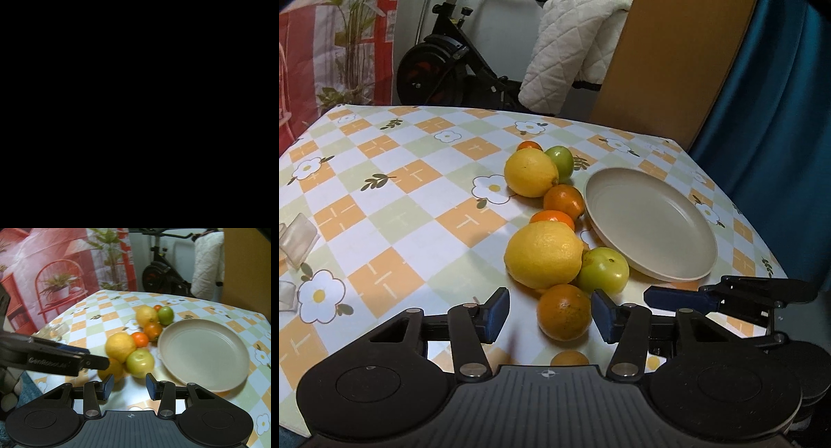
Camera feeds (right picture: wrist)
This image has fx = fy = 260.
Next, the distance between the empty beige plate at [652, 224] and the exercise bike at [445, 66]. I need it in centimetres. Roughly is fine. approx. 115 centimetres
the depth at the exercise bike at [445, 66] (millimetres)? approx. 932 millimetres
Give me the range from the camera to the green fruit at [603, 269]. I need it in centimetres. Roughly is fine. approx. 21 centimetres
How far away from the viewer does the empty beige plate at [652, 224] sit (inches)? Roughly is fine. approx. 13 inches
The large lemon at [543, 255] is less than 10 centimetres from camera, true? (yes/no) no
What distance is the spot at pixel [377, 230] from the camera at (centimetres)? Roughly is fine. approx. 22 centimetres
